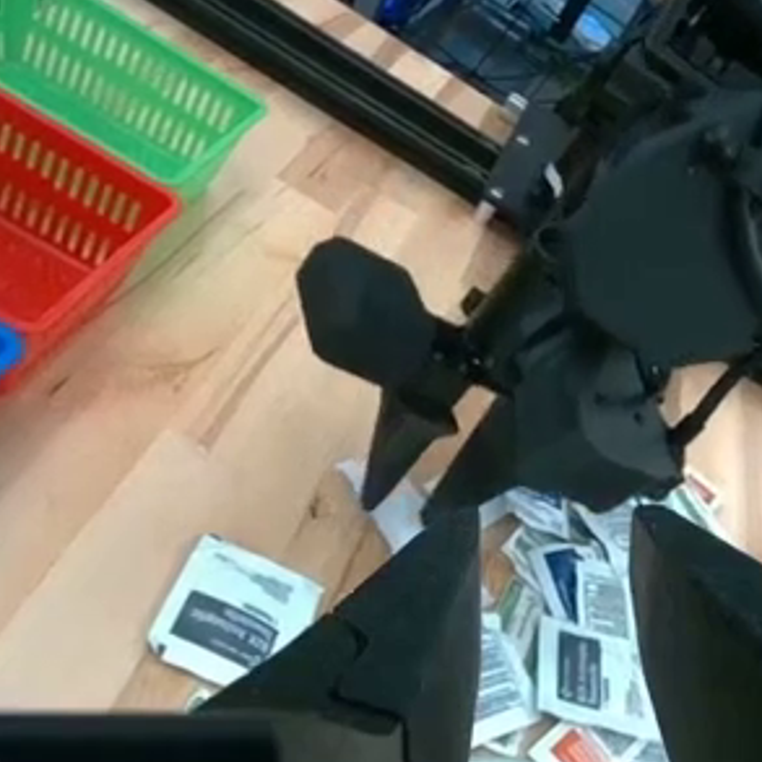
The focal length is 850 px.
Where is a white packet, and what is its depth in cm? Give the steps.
Position in the image: (237, 607)
Endpoints: (206, 681), (262, 558)
Size in the image = √((262 - 206)² + (681 - 558)²) = 135 px
Physical size ≈ 5.4 cm
Depth = focal length · physical size / size in the image = 850 · 5.4 / 135 = 34.0 cm
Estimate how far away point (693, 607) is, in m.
0.082
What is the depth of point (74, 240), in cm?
38.5
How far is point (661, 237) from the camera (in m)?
0.236
